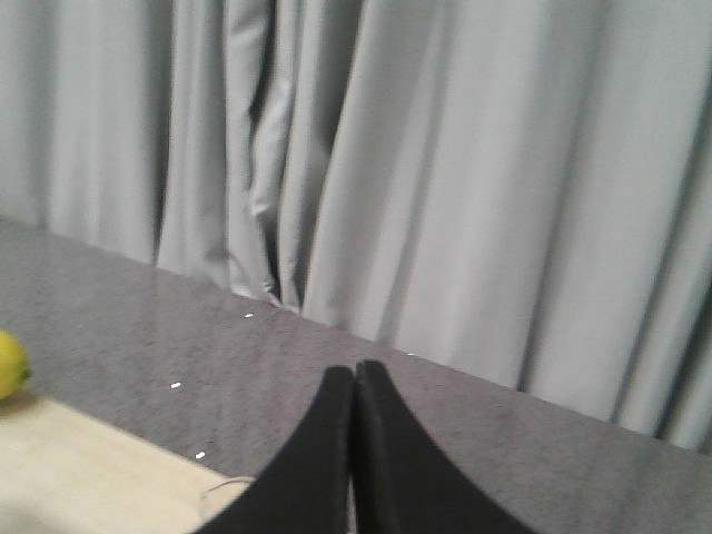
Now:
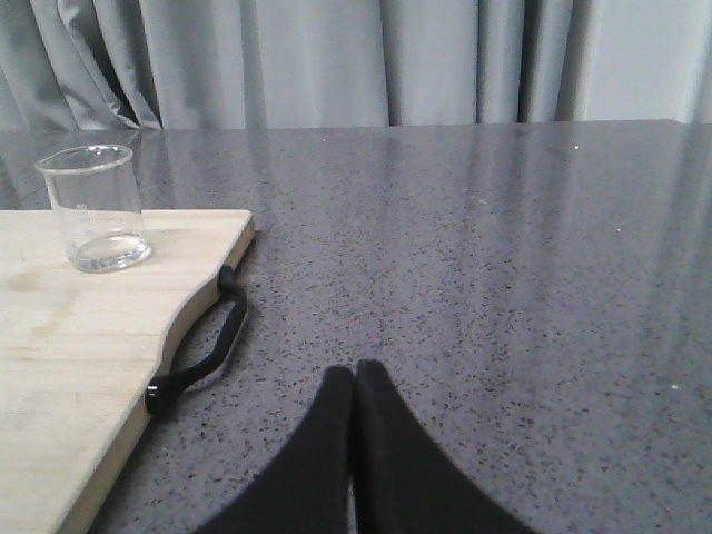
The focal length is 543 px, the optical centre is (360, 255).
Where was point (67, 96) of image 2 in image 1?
[230, 261]
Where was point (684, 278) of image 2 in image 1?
out of view
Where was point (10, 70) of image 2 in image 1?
[191, 230]
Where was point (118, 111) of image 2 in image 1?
[268, 290]
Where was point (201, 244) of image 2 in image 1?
out of view
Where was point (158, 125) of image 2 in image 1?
[298, 311]
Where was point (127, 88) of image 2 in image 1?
[283, 276]
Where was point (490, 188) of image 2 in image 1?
out of view
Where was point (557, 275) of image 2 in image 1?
out of view
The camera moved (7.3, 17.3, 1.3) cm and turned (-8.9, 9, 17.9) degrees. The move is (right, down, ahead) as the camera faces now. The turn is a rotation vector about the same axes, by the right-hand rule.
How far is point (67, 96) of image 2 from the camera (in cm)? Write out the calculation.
Match in image 1: (230, 261)
Lens distortion: small
Without the rotation = (230, 261) rotated by (8.9, -9, -17.9) degrees = (131, 231)
Disparity in y = 231 - 96 = 135 px
Pixels from centre = 231 - 255 = -24 px
Depth = (focal length * move down - pixels from centre * move ahead) / disparity = (543 * 17.3 - (-24) * 1.3) / 135 = (9393.9 - (-31.2)) / 135 = 9425.1 / 135 = 69.8 cm
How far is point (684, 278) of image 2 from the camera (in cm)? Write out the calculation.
Match in image 1: out of view, so can't triangulate
Depth by eye: about 32.3 cm
